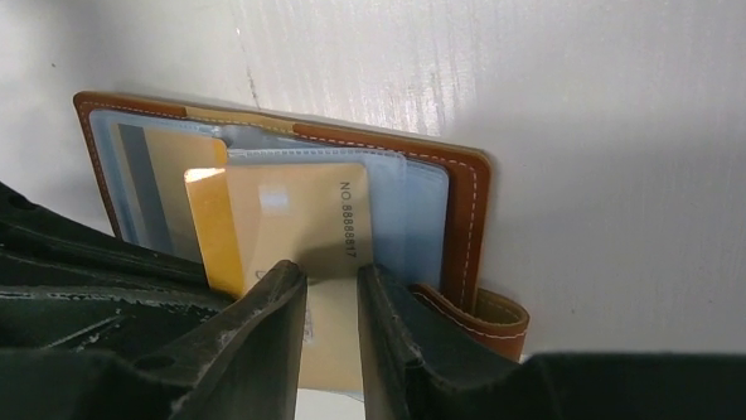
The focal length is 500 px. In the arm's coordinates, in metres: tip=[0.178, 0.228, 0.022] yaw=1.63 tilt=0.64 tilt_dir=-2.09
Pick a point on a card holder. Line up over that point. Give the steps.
Card holder: pixel (489, 317)
Spot straight below the gripper: (338, 264)
Gap right in the image ≈ 0.045 m
Gap up in the image ≈ -0.005 m
Image right, in the arm's axes = (cos(yaw), sin(yaw)) = (cos(1.63), sin(1.63)) = (-0.059, 0.998)
Image up, in the arm's axes = (-sin(yaw), cos(yaw)) = (-0.998, -0.059)
Move = gap right · image right + gap up · image up = 0.045 · (-0.059, 0.998) + (-0.005) · (-0.998, -0.059) = (0.002, 0.045) m
New position = tip + move = (0.178, 0.228) + (0.002, 0.045) = (0.180, 0.273) m
Distance to move = √(0.002² + 0.045²) = 0.045 m
Lined up to begin with (within 0.02 m)? 0.045 ≥ 0.02, so no
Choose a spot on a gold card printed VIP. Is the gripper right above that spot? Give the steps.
Gold card printed VIP: pixel (262, 216)
Spot straight below the gripper: (338, 264)
Gap right in the image ≈ -0.024 m
Gap up in the image ≈ 0.013 m
Image right, in the arm's axes = (cos(yaw), sin(yaw)) = (cos(1.63), sin(1.63)) = (-0.059, 0.998)
Image up, in the arm's axes = (-sin(yaw), cos(yaw)) = (-0.998, -0.059)
Move = gap right · image right + gap up · image up = -0.024 · (-0.059, 0.998) + 0.013 · (-0.998, -0.059) = (-0.012, -0.025) m
New position = tip + move = (0.178, 0.228) + (-0.012, -0.025) = (0.166, 0.203) m
Distance to move = √((-0.012)² + (-0.025)²) = 0.028 m
Lined up (within 0.02 m)? 0.028 ≥ 0.02, so no
